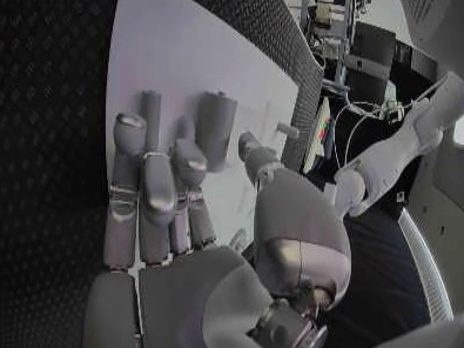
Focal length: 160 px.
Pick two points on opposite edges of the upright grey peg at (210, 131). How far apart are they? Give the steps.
Physical span ≈ 3.5 cm
Edge pixels: (196, 129), (230, 134)
Apparent span = √((230 - 196)² + (134 - 129)²) = 34 px
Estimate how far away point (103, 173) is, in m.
0.106
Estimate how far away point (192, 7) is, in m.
0.110
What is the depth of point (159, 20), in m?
0.097
